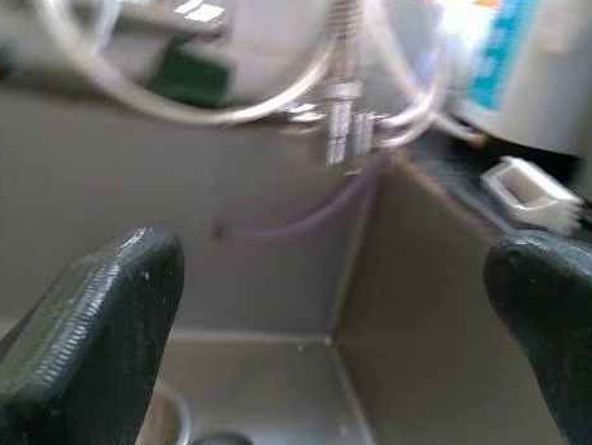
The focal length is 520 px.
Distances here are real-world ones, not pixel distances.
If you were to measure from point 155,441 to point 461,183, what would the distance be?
0.287 m

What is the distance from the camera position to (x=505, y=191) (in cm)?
33.3

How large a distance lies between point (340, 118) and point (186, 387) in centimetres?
26.5

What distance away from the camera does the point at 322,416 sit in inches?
17.03

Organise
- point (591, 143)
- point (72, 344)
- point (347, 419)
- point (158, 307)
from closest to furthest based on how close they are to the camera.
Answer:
point (72, 344)
point (158, 307)
point (591, 143)
point (347, 419)

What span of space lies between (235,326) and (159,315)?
16.51 inches

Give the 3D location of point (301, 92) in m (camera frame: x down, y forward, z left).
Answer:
(-0.117, 0.451, -0.004)

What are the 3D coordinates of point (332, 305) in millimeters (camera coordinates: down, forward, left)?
(85, 509, -37)

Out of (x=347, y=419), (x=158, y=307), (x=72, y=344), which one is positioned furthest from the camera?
(x=347, y=419)

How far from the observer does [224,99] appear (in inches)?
16.00

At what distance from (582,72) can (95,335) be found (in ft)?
1.334

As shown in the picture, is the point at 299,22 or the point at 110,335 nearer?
the point at 110,335

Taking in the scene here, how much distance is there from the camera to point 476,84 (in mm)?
436

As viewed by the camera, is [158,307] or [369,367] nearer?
[158,307]

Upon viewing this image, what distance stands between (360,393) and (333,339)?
0.250 ft

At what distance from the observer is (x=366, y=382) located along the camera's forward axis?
43.3 centimetres

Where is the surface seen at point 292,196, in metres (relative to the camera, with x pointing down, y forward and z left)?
(-0.023, 0.453, 0.004)

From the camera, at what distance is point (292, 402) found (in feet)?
1.446

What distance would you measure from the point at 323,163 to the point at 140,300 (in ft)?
0.849

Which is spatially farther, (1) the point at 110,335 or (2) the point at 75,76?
(2) the point at 75,76

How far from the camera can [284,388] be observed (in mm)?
454

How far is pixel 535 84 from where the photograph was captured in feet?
1.236

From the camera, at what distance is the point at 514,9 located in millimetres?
390
